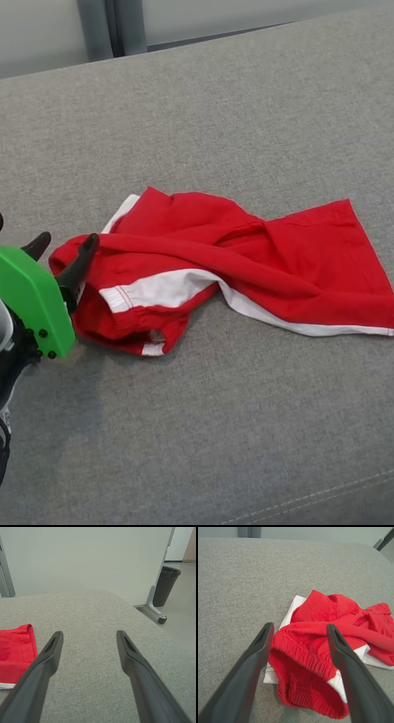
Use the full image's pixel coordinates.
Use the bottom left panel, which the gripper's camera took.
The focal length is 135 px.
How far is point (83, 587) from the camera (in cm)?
82.7
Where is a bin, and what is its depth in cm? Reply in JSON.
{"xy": [165, 584], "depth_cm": 108.6}
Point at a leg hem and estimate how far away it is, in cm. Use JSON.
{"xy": [27, 646], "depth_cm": 23.9}
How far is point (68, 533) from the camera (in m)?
0.646
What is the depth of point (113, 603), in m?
0.418
